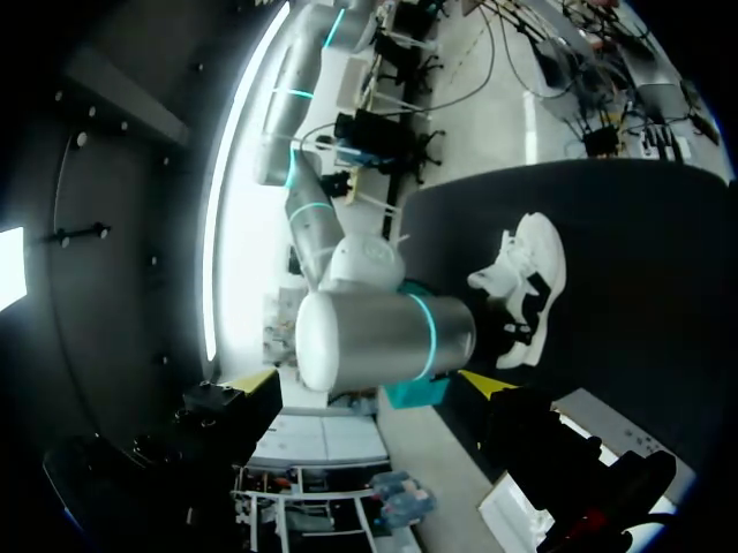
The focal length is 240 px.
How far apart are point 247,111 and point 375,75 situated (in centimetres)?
185.0

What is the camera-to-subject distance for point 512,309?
1.129 ft

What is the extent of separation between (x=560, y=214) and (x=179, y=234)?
3625 millimetres

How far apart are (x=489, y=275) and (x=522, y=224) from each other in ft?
0.447

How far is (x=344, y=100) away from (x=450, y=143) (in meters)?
1.991

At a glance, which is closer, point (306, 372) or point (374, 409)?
point (306, 372)

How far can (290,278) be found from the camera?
325.1 cm

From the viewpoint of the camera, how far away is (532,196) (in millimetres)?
404

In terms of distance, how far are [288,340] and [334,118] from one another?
3393 mm

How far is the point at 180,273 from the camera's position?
2.583 metres

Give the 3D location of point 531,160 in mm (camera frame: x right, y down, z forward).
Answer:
(975, -749, 1105)

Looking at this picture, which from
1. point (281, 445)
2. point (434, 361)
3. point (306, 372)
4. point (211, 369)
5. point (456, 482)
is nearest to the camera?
point (306, 372)

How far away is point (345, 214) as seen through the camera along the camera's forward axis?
3.250m

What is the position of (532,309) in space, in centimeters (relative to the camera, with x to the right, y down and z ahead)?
(27.0, 4.3, 34.2)

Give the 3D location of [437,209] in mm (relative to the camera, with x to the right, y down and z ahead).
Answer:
(233, -260, 799)

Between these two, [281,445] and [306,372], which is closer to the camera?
[306,372]

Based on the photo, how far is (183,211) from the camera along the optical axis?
2.404m

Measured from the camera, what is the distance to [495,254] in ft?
1.697

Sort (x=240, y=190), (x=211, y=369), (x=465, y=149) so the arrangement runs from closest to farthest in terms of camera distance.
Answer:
1. (x=465, y=149)
2. (x=240, y=190)
3. (x=211, y=369)

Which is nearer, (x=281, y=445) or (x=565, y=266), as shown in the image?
(x=565, y=266)

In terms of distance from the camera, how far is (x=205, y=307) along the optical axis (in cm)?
266.4

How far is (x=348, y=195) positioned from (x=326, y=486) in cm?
363.4

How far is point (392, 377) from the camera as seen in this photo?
211 millimetres
